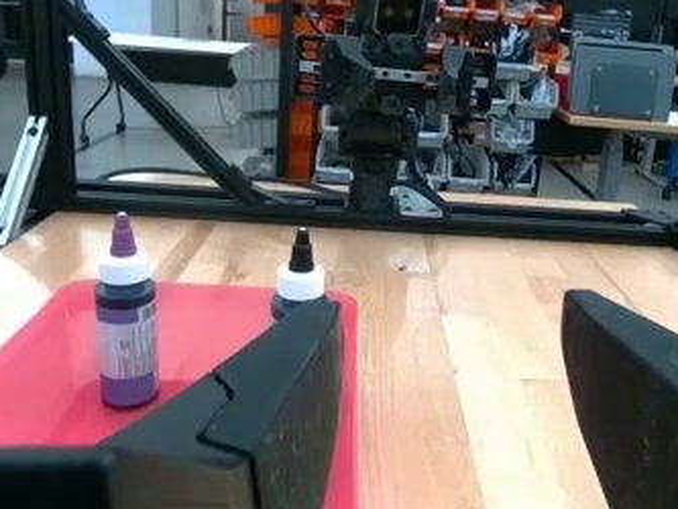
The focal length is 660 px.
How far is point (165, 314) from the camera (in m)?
0.430
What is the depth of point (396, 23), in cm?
59.6
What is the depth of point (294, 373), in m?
0.073
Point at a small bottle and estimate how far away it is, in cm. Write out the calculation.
Position in the image: (125, 290)
Endpoints: (123, 212), (129, 405)
Size in the image = sqrt((129 - 123)**2 + (405 - 212)**2) = 193 px
Physical size ~ 11.8 cm
Depth = focal length * physical size / size in the image = 660 * 11.8 / 193 = 40.4 cm
